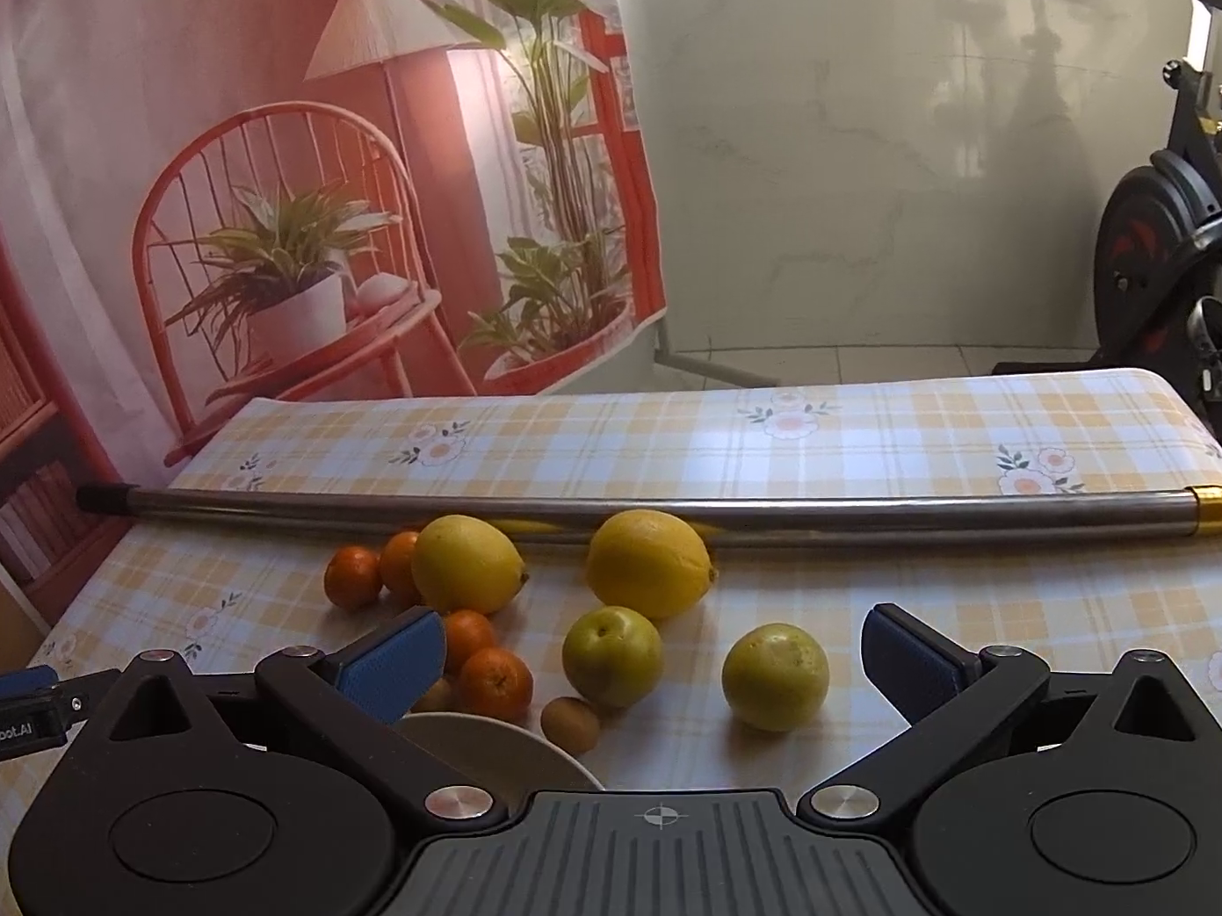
1. What's the depth of the plate in this frame? Give it in mm.
262
2. How far is the green-yellow fruit from me, looking through this camera? Give it in mm.
276
3. I'd like to know the width of the green-yellow fruit. Give it in mm.
46
4. What's the z-distance of the kiwi from the camera? Give it in mm.
270
5. Depth reading at the exercise bike? Give it in mm.
735
